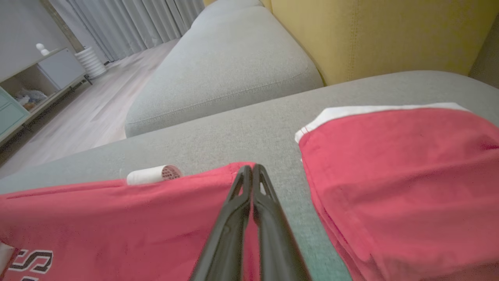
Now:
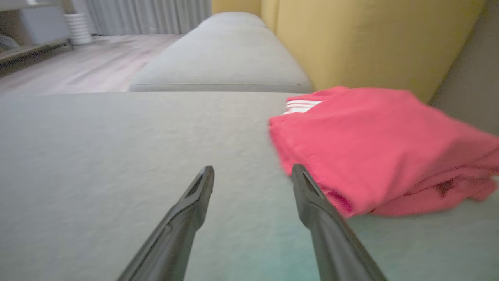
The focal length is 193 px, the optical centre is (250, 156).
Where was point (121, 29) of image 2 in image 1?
[127, 49]
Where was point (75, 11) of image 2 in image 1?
[83, 47]
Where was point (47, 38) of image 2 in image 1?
[66, 80]
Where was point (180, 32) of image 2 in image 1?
[180, 35]
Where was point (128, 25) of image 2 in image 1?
[133, 44]
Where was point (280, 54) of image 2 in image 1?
[273, 39]
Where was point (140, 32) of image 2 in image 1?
[145, 47]
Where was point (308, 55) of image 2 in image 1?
[306, 30]
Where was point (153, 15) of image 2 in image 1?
[151, 26]
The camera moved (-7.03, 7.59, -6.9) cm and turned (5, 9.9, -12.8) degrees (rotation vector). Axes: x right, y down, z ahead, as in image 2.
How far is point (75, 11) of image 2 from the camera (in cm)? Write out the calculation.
In image 1: (83, 47)
Lens distortion: too large to triangulate
Depth: about 234.3 cm
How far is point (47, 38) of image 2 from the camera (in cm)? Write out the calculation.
In image 1: (66, 80)
Lens distortion: too large to triangulate
Depth: about 190.9 cm
